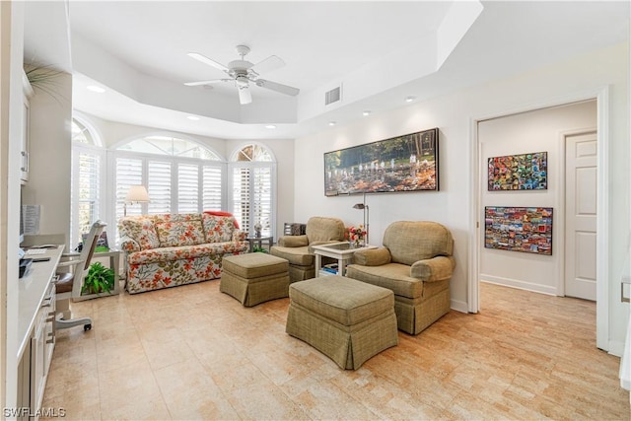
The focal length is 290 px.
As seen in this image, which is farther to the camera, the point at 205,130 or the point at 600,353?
the point at 205,130

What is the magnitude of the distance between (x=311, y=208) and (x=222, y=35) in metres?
3.14

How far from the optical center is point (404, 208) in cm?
377

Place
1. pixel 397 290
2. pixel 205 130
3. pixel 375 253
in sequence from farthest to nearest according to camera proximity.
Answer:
pixel 205 130, pixel 375 253, pixel 397 290

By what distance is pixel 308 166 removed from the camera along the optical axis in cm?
543

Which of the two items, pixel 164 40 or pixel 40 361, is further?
pixel 164 40

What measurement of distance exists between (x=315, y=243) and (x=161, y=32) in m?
2.96

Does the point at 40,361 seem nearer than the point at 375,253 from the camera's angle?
Yes

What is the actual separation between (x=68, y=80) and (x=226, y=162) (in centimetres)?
309

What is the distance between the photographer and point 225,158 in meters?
5.92

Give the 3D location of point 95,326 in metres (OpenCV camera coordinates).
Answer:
(-2.10, 1.11, 2.77)

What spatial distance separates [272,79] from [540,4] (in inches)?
112

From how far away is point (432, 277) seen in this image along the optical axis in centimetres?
264

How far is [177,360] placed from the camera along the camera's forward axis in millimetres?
2188

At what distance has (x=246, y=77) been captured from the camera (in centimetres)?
293

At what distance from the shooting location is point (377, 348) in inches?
89.3

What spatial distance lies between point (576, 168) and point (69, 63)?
5701 millimetres

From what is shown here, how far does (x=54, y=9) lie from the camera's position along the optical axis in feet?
6.60

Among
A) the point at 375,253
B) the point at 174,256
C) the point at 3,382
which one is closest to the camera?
the point at 3,382

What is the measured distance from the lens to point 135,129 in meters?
4.85

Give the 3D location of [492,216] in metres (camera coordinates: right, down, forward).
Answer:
(2.61, 0.09, 4.29)

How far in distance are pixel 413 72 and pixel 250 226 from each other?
4080mm

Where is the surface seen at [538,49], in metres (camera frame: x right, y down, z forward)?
(1.83, -1.32, 2.38)
